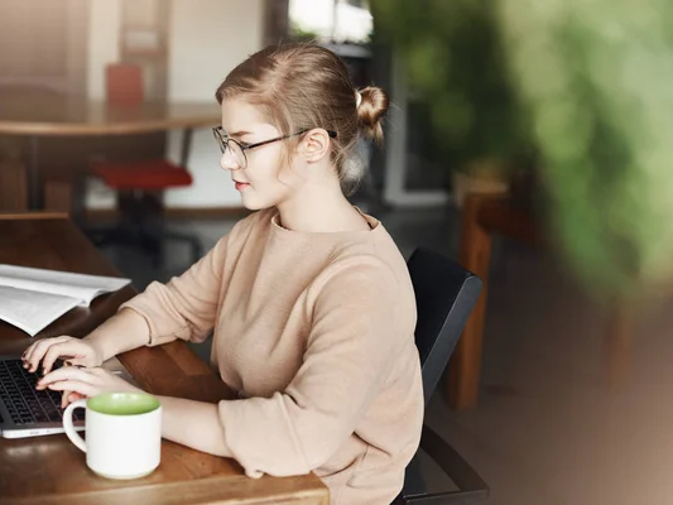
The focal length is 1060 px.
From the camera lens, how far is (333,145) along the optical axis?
1.34 metres

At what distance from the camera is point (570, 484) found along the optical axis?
106 inches

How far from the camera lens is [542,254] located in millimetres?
4949

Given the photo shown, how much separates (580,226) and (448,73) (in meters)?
1.60

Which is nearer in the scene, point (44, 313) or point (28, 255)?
point (44, 313)

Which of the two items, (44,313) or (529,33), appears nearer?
(44,313)

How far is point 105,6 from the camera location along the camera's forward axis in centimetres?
532

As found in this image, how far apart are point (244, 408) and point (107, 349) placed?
393 mm

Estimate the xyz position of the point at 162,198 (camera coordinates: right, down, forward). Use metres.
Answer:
(-0.89, -0.27, 5.42)

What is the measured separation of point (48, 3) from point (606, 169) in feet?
10.9

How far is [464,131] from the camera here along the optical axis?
17.8 feet

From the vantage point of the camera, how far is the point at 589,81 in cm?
359

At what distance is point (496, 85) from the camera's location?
14.9ft

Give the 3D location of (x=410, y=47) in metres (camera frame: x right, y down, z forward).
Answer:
(0.41, -1.13, 5.80)

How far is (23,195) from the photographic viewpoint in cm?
479

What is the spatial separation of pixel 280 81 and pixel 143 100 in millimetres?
3550

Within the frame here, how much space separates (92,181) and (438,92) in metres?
1.88

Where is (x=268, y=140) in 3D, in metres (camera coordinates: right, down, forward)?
(-0.08, -0.14, 1.30)

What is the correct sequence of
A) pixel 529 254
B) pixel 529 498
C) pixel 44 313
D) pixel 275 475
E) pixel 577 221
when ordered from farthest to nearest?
pixel 529 254, pixel 577 221, pixel 529 498, pixel 44 313, pixel 275 475

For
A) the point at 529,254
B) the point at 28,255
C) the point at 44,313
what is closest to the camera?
the point at 44,313

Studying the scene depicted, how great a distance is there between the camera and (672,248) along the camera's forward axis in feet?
10.8

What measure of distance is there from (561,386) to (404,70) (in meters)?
2.93

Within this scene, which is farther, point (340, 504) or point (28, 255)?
point (28, 255)
